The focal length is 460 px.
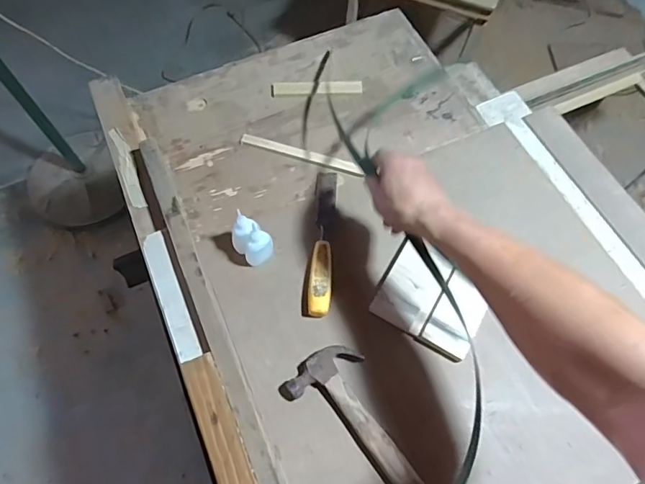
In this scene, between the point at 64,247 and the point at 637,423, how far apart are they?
5.755ft

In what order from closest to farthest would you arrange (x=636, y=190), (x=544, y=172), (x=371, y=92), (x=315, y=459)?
(x=315, y=459), (x=544, y=172), (x=371, y=92), (x=636, y=190)

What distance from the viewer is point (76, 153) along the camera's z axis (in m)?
1.60

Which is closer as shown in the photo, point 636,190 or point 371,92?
point 371,92

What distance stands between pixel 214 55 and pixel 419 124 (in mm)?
1576

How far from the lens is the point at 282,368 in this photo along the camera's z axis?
1.993 feet

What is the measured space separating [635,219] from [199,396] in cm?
68.4

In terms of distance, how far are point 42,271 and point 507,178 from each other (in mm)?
1568

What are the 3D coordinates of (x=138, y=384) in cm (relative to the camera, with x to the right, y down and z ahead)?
(-59.2, 46.0, 146.5)

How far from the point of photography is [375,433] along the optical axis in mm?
557

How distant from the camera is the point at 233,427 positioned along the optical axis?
52.0 cm

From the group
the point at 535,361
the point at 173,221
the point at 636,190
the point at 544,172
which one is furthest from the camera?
the point at 636,190

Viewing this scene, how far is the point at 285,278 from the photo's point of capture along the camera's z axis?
663mm

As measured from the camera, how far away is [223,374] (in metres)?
0.55

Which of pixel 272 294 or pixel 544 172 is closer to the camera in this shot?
pixel 272 294

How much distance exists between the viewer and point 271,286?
0.66 metres

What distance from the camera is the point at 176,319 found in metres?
0.60

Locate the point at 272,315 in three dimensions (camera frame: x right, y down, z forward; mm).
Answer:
(-70, 102, 637)

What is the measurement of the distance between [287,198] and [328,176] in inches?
3.01

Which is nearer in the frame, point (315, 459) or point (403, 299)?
point (315, 459)

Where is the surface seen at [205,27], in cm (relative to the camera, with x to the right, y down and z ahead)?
(-55.1, -100.8, 214.4)

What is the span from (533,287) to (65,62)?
1458 mm

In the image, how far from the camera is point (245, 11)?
221.9 cm
